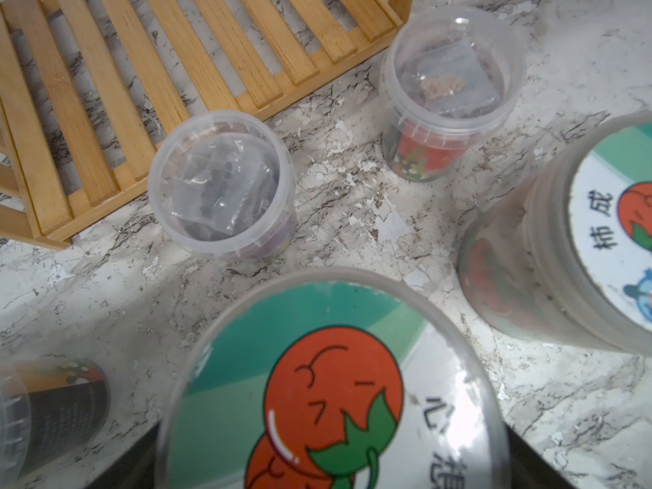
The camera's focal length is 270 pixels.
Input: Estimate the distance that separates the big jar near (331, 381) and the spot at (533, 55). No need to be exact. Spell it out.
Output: eleven inches
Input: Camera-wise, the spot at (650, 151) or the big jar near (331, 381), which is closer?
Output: the big jar near (331, 381)
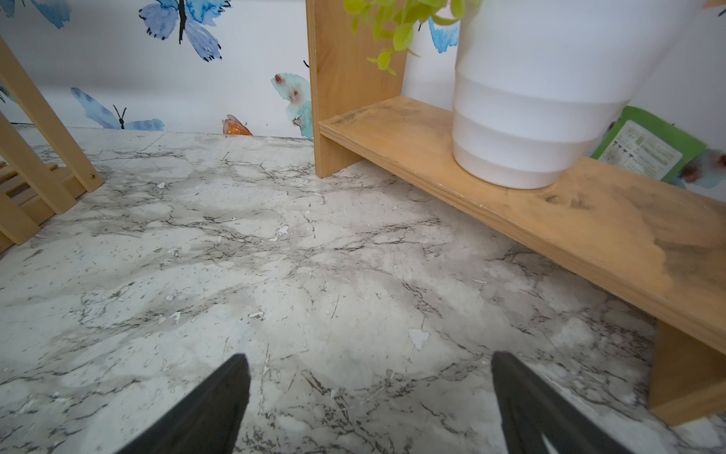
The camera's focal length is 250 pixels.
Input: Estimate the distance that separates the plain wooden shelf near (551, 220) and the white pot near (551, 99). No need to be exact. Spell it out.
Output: three inches
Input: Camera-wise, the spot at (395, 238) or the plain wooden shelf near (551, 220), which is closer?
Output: the plain wooden shelf near (551, 220)
